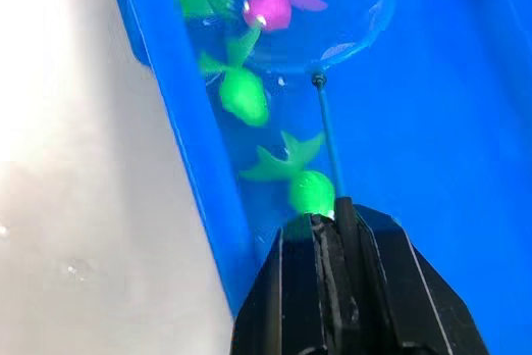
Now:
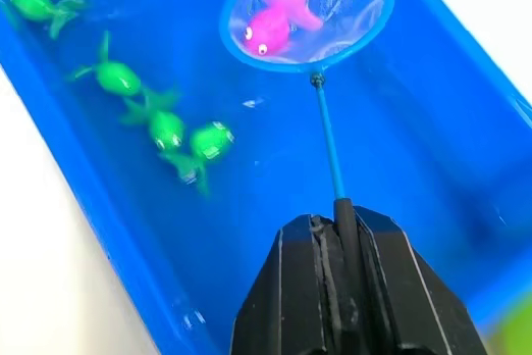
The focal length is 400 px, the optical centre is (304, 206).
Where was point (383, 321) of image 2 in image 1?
on the gripper
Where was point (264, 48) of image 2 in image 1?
moved
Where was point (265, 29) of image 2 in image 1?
moved
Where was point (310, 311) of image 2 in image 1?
on the gripper
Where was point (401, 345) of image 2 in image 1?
on the gripper
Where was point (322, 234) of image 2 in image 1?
on the gripper
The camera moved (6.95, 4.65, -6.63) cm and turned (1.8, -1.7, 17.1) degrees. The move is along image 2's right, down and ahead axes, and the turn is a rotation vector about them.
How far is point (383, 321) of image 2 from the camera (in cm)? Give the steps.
Same point in image 1: it moves with the camera, so can't triangulate
Depth by eye ≈ 6.0 cm
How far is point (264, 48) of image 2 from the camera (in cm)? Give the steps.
Same point in image 1: it moved, so can't triangulate
Depth by eye ≈ 16.6 cm
